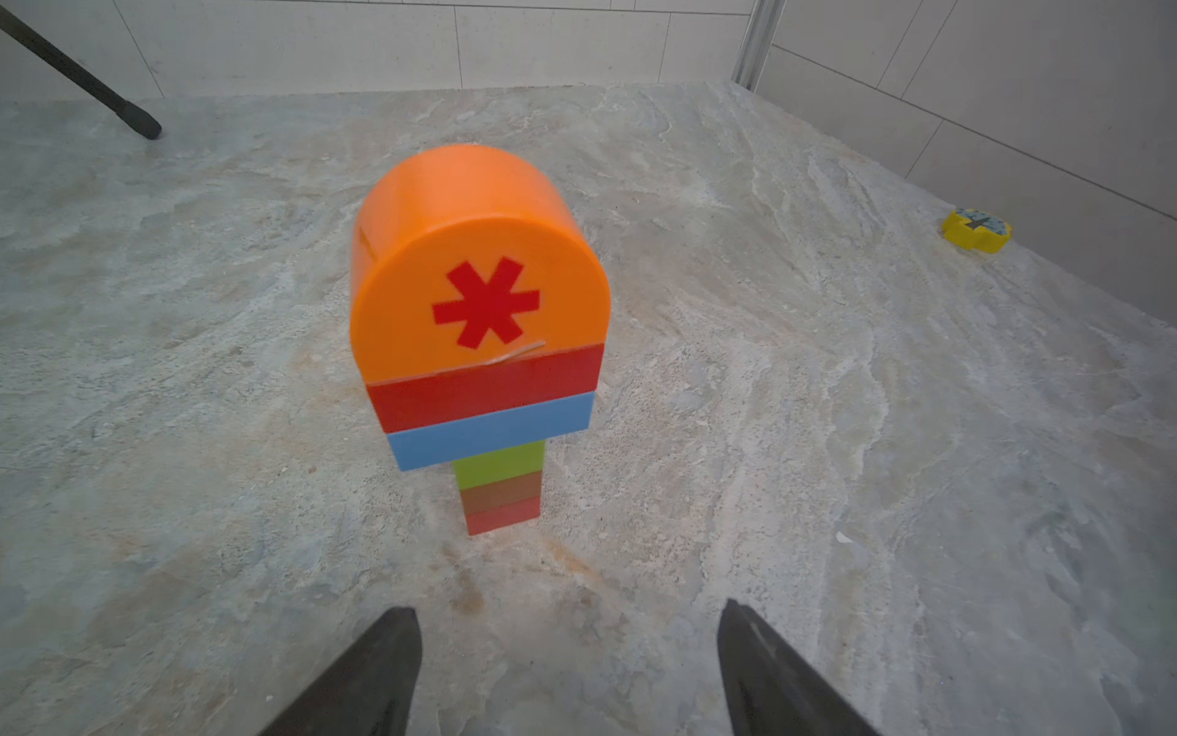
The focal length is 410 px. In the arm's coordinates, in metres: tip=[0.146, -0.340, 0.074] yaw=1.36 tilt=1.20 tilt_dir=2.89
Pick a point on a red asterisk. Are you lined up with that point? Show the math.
Red asterisk: pixel (488, 305)
Going straight down, the gripper lands at: (554, 672)
Gap right in the image ≈ -0.023 m
Gap up in the image ≈ 0.044 m
Image right, in the arm's axes = (cos(yaw), sin(yaw)) = (cos(1.36), sin(1.36)) = (0.209, 0.978)
Image up, in the arm's axes = (-sin(yaw), cos(yaw)) = (-0.978, 0.209)
Move = gap right * image right + gap up * image up = -0.023 * (0.209, 0.978) + 0.044 * (-0.978, 0.209) = (-0.048, -0.013) m
Target = tip + move = (0.146, -0.340) + (-0.048, -0.013) = (0.098, -0.353) m
Length of the move = sqrt((-0.048)^2 + (-0.013)^2) = 0.050 m
Lined up (within 0.02 m)? 0.050 >= 0.02, so no
